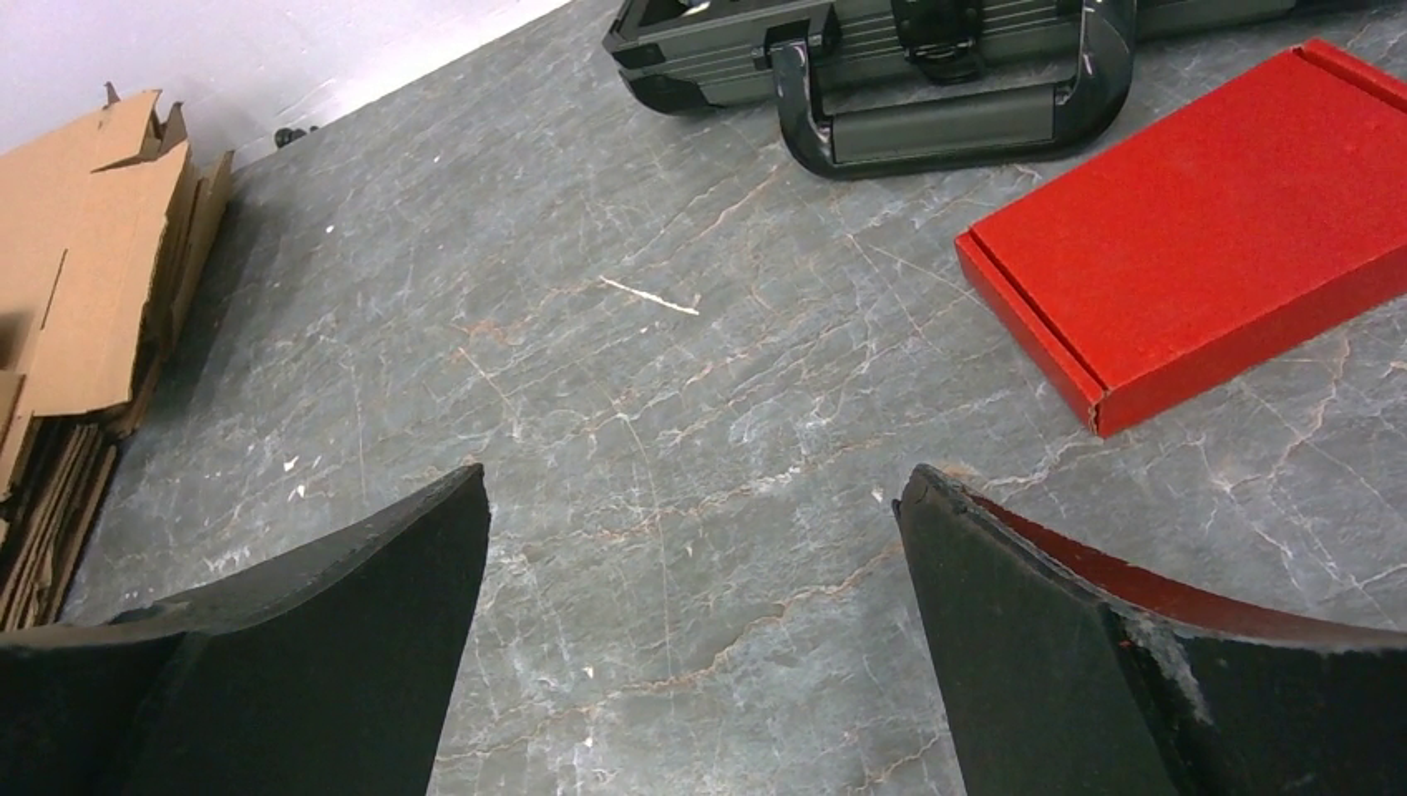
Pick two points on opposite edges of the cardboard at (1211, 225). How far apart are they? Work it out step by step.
True span ≈ 8.6 cm
Opposite edges: (1156, 123), (1280, 352)
Span in the image = √((1280 − 1156)² + (352 − 123)²) = 260 px
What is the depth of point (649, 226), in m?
0.368
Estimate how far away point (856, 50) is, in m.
0.311
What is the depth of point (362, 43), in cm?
57.8
